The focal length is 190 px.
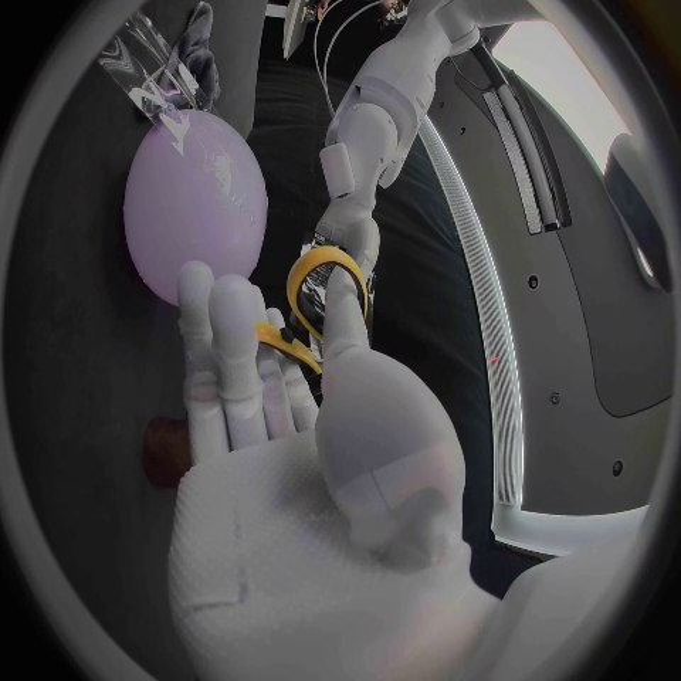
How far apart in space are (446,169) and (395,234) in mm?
1168

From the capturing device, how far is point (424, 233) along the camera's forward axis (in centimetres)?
120.0

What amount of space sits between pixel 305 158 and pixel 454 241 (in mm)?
1262

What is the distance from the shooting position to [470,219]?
4.136 ft

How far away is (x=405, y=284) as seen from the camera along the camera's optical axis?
1014mm

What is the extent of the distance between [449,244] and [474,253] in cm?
23.6

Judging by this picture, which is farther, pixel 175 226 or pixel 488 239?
pixel 488 239

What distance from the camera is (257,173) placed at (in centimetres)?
16.4

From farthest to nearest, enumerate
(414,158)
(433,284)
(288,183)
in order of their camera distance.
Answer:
(414,158), (433,284), (288,183)

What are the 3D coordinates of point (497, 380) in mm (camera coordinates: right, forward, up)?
(1172, 1079, -240)

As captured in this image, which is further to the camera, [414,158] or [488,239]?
[414,158]

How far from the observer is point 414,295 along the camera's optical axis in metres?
1.026

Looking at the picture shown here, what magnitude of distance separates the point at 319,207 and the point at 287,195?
17.8 centimetres

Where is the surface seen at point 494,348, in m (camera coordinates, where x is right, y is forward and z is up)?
(1.168, 1.117, -0.051)

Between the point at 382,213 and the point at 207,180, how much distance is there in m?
1.170

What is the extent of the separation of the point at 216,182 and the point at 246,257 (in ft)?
0.229

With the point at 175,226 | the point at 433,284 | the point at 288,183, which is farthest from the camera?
the point at 433,284

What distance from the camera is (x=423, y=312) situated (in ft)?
3.369

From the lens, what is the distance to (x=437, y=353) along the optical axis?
1.007m

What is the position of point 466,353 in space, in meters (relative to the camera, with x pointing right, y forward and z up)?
(0.876, 1.105, -0.077)

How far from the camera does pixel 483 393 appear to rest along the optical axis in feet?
3.607

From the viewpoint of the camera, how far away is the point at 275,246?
77.5 centimetres

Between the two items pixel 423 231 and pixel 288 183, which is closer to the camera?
pixel 288 183
